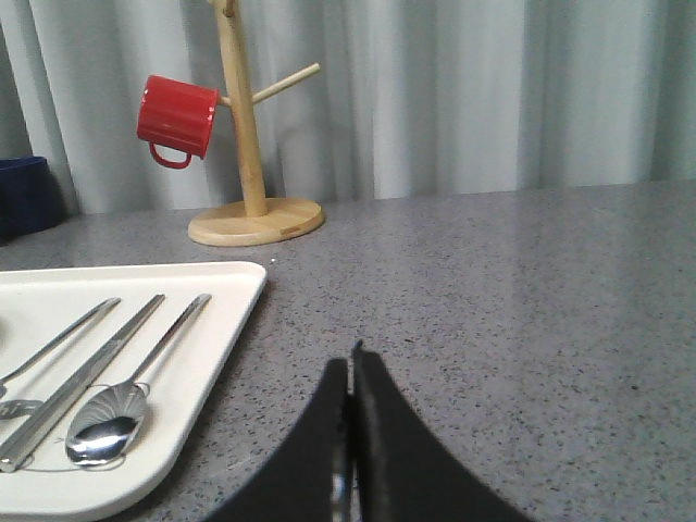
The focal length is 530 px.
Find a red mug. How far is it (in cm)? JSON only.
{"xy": [177, 109], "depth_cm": 50.9}
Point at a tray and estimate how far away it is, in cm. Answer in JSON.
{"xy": [41, 301], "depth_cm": 43.8}
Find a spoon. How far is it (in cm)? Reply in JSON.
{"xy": [104, 426], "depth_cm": 26.9}
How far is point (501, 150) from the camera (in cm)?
64.5
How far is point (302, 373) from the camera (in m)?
0.316
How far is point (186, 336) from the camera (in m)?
0.368
